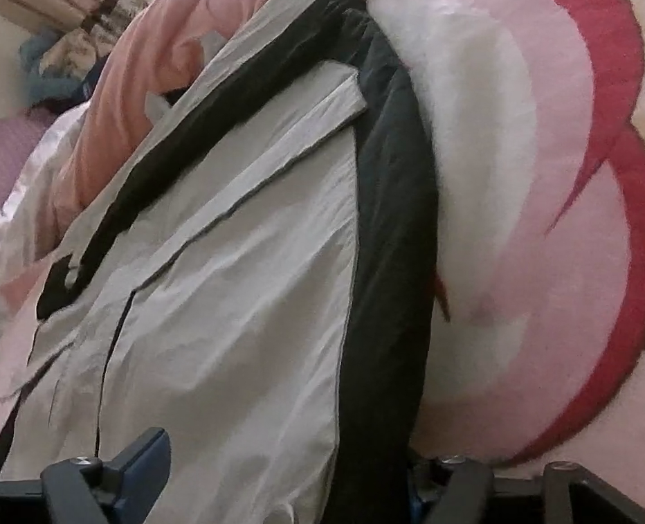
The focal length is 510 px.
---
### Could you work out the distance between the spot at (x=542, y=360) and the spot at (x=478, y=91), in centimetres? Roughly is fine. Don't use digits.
Twelve centimetres

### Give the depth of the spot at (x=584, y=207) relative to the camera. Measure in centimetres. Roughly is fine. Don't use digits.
Thirteen centimetres

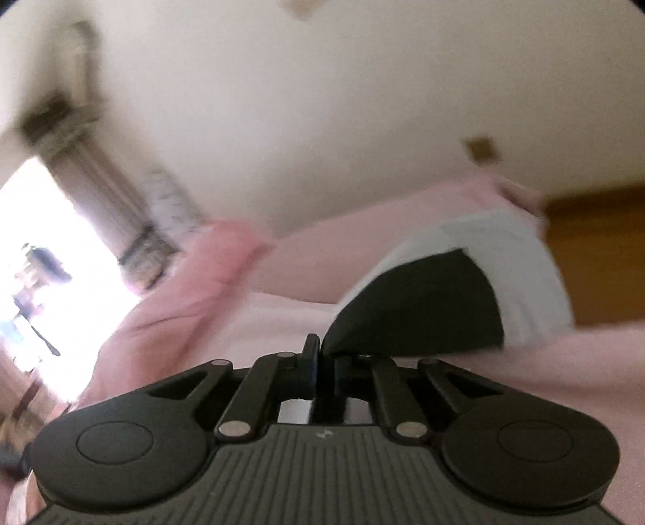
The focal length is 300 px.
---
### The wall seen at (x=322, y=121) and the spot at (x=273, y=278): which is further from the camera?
The wall seen at (x=322, y=121)

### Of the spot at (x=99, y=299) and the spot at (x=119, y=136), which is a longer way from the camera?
The spot at (x=99, y=299)

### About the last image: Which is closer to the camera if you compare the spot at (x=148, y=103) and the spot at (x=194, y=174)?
The spot at (x=148, y=103)

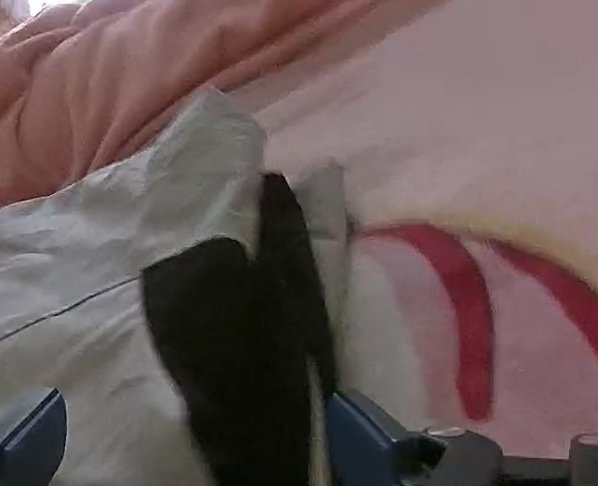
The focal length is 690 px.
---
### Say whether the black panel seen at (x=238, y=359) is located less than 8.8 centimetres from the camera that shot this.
No

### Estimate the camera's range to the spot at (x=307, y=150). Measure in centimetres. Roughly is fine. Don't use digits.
Forty centimetres

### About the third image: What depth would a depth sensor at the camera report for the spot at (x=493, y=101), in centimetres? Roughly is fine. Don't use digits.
Thirty-three centimetres

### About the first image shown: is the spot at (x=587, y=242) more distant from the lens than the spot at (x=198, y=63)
No

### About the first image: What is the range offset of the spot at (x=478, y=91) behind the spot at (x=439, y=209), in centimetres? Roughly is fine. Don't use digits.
Three centimetres

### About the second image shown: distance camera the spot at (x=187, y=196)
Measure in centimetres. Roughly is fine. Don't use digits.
Two hundred centimetres

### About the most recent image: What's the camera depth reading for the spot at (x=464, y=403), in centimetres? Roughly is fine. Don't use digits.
Twenty-one centimetres

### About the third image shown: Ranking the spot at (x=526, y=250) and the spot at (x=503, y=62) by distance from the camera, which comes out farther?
The spot at (x=503, y=62)

